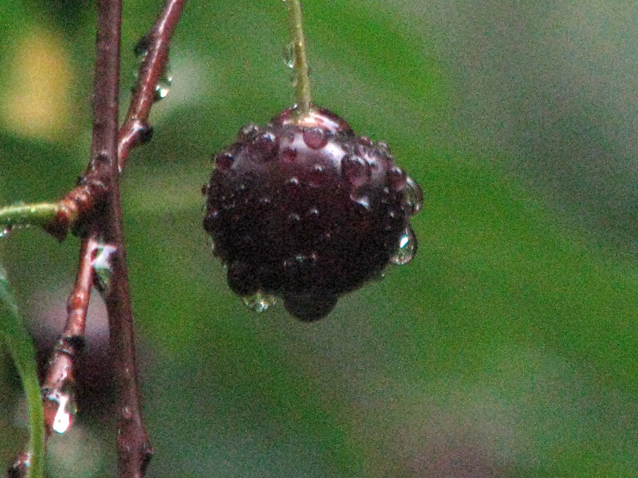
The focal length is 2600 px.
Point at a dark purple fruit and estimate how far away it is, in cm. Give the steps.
Position in the image: (308, 211)
Endpoints: (208, 209), (416, 211)
Apparent size = √((416 − 208)² + (211 − 209)²) = 208 px
Physical size ≈ 1.9 cm
Depth = focal length × physical size / apparent size = 2600 × 1.9 / 208 = 23.8 cm
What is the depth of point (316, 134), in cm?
23.4
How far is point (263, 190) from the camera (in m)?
0.231
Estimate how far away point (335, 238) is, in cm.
23.0
